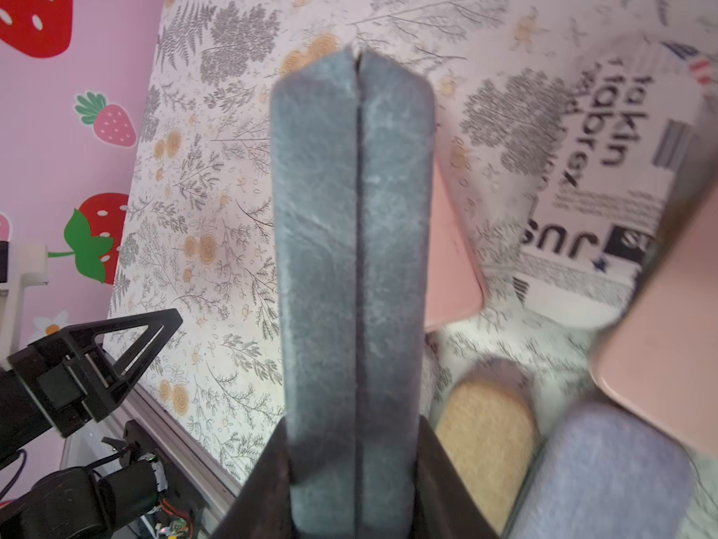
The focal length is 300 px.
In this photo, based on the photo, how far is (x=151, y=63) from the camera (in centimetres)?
52.3

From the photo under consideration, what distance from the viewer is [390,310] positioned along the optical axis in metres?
0.067

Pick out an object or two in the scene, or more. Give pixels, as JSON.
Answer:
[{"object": "dark grey-blue glasses case", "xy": [352, 233]}]

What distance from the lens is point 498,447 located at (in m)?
0.216

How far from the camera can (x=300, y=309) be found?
66 millimetres

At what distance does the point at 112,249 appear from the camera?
576 millimetres

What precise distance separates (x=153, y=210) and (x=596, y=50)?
1.665 ft

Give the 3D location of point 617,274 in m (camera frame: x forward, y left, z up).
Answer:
(0.170, -0.142, -0.003)

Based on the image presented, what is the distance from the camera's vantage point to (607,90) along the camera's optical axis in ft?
0.629

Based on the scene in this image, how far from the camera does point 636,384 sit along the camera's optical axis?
0.559ft

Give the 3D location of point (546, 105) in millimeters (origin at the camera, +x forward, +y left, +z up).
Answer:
(217, -133, 108)

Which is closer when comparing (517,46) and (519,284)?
(519,284)

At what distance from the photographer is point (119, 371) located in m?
0.246

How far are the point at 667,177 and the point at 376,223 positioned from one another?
0.191 m

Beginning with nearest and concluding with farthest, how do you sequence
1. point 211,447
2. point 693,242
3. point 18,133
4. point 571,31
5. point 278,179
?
point 278,179 < point 693,242 < point 571,31 < point 211,447 < point 18,133

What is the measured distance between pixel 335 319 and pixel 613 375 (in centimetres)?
19.1

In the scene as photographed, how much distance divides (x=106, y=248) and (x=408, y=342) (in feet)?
2.319

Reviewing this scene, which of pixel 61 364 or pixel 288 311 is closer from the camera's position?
pixel 288 311
